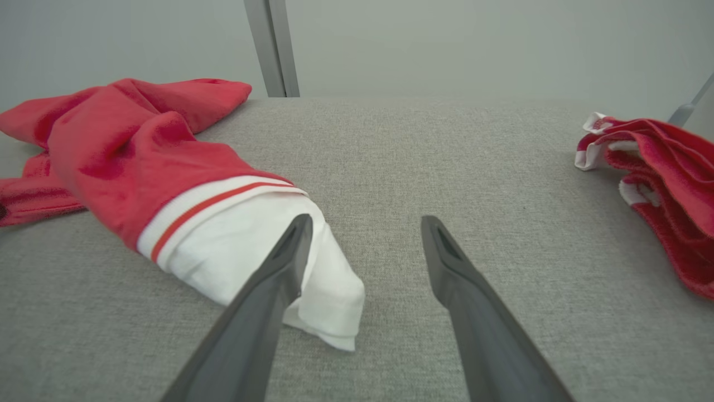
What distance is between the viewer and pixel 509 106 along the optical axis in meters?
0.30

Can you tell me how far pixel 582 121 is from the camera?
282 millimetres

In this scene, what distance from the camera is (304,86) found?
622mm

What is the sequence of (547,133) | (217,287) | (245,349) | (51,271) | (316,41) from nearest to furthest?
(245,349), (217,287), (51,271), (547,133), (316,41)

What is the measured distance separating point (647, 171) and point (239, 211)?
252mm

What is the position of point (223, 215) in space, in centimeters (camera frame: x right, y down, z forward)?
(-5.9, 0.7, 12.4)

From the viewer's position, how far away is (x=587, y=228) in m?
0.17

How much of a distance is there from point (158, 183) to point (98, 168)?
5.3 centimetres

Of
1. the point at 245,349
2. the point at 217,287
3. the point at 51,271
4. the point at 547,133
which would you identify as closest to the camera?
the point at 245,349

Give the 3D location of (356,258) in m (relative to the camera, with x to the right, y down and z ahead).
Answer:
(0.001, 0.033, 0.159)

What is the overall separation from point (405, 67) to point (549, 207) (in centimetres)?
49.1

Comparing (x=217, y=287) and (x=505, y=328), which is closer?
(x=505, y=328)

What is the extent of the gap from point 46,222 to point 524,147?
0.38 m

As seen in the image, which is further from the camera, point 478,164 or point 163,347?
point 478,164

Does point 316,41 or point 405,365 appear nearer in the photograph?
point 405,365

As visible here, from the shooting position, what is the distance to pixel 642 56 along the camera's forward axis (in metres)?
0.55

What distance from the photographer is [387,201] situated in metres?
0.19

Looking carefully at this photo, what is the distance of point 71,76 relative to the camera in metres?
0.59

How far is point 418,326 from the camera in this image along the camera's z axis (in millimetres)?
132

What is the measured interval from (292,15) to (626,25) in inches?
26.13

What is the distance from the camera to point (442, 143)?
244 millimetres

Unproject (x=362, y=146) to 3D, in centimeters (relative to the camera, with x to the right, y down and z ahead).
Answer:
(0.7, -4.9, 24.6)

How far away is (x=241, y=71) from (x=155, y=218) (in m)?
0.58
